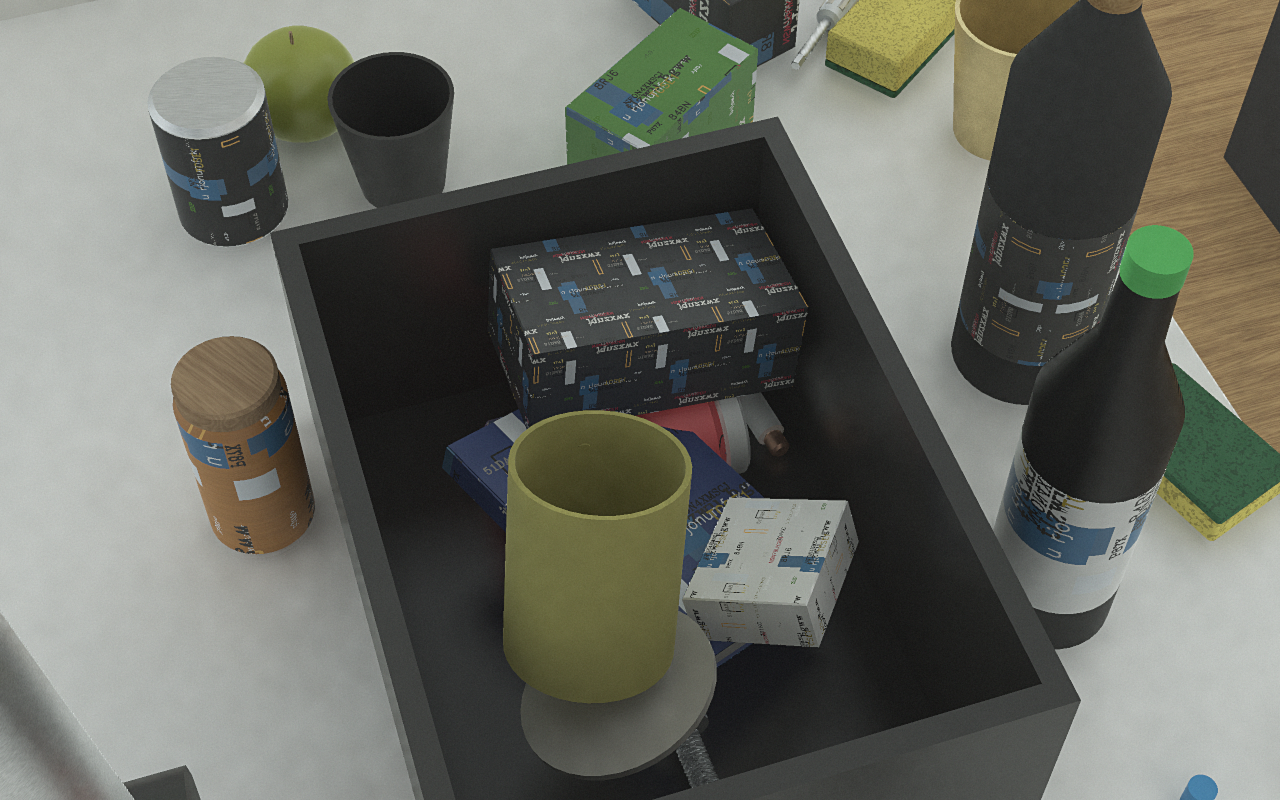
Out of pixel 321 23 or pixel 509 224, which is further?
pixel 321 23

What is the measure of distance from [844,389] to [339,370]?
30.5 centimetres

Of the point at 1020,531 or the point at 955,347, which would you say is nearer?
the point at 1020,531

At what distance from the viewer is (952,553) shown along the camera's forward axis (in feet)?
3.08

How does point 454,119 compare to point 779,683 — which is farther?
point 454,119

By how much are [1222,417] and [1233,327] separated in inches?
52.13

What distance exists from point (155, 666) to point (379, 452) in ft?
0.61

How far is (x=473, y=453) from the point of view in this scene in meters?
1.03

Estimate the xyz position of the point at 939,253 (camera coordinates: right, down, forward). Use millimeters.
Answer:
(201, -98, 1249)

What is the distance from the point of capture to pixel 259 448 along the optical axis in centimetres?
102.1

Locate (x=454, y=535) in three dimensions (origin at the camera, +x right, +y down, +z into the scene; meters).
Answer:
(-0.111, 0.081, 1.109)

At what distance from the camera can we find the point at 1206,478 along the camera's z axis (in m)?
1.11

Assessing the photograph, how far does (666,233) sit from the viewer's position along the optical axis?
42.56 inches

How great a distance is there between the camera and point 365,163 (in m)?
1.23

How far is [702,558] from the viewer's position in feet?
3.20

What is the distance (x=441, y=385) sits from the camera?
3.809 ft

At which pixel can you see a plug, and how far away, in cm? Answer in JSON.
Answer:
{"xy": [764, 423], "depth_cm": 113.8}

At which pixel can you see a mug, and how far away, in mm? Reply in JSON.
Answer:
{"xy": [593, 568], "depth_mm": 852}

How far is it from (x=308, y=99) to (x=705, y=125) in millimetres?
269
